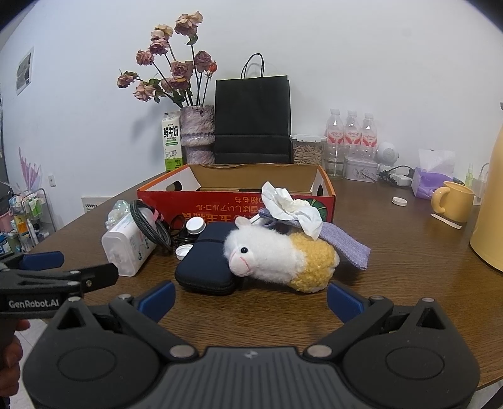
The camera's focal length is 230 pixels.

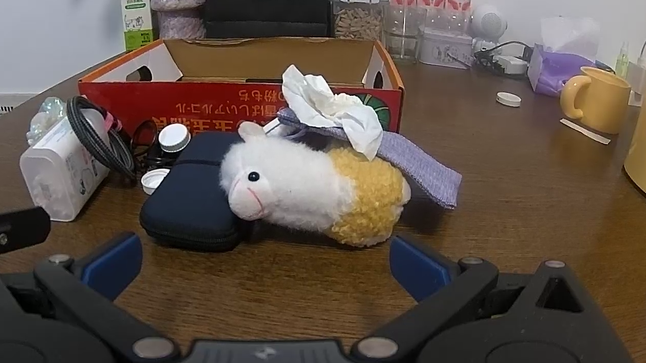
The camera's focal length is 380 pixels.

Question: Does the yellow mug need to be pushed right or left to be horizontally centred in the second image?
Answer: left

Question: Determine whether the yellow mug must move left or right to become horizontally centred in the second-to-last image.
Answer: left

